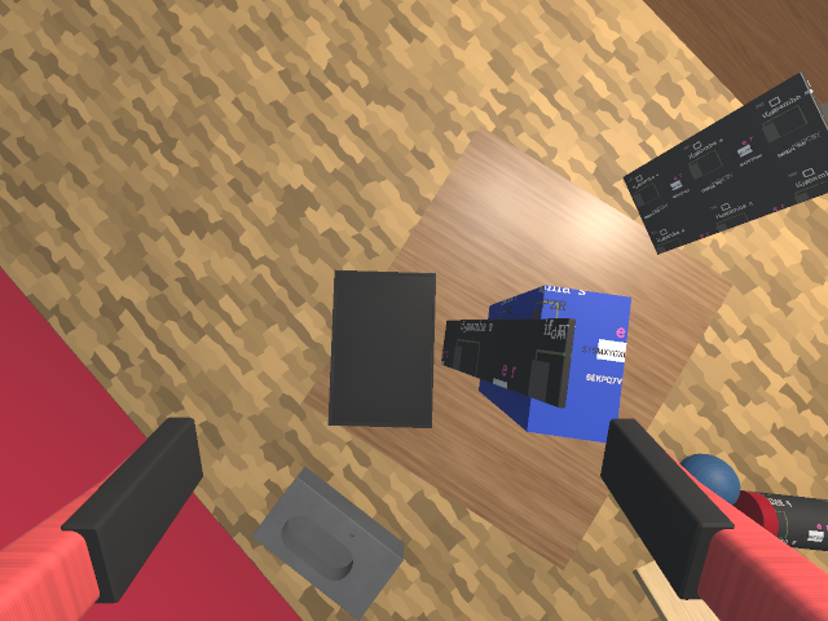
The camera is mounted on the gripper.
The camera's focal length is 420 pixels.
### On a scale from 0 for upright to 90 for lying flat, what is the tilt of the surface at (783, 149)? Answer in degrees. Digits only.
25

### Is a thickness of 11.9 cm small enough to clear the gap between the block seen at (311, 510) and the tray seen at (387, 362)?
No

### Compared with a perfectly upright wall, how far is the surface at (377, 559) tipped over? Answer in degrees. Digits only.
90

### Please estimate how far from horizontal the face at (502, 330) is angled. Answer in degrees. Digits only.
78

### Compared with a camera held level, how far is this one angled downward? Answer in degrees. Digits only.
87

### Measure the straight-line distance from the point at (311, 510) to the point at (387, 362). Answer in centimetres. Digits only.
17.8

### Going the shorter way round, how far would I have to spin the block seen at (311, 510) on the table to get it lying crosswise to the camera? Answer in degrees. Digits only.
37

